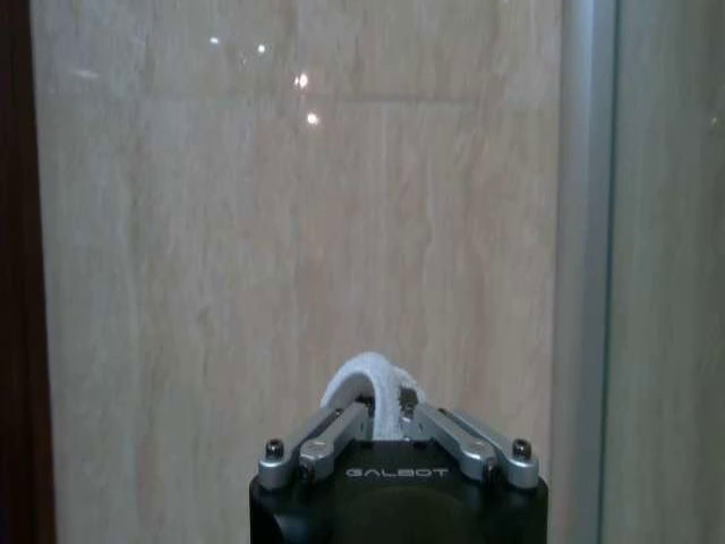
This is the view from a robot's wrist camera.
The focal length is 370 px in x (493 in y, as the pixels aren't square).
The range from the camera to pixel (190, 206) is 34 cm.
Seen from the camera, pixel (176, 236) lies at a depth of 34 cm.
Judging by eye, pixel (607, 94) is 33 cm from the camera.
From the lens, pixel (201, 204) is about 34 cm away.
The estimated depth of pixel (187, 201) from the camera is 34 cm.
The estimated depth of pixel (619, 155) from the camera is 33 cm.
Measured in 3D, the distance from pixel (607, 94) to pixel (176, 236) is 41 cm.
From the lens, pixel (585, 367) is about 34 cm away.
